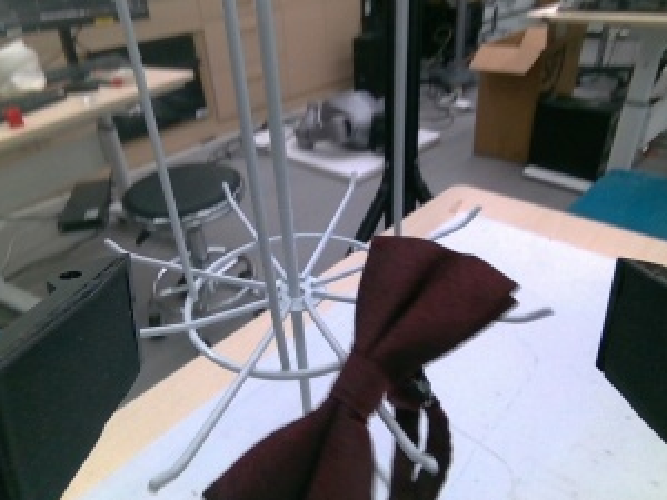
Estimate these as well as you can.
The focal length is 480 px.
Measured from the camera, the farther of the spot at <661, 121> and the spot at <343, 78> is the spot at <343, 78>.
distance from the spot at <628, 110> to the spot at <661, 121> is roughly 0.8 feet
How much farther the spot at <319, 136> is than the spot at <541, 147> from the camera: 1.1 feet.
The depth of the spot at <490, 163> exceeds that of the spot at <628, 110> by 2.0 feet.
